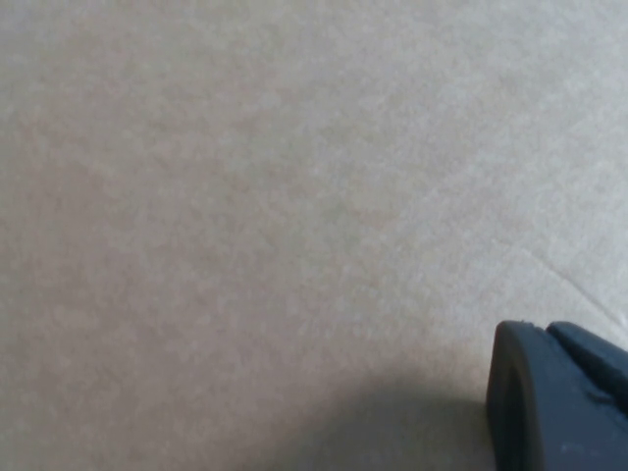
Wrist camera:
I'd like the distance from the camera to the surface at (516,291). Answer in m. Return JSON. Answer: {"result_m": 0.125}
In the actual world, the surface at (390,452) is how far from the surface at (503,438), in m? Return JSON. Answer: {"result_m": 0.021}
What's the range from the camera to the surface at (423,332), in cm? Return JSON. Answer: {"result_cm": 11.8}
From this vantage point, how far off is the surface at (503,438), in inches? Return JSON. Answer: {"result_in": 4.2}
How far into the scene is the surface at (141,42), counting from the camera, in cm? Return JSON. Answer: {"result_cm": 14.2}
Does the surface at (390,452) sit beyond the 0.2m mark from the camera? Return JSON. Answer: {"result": false}
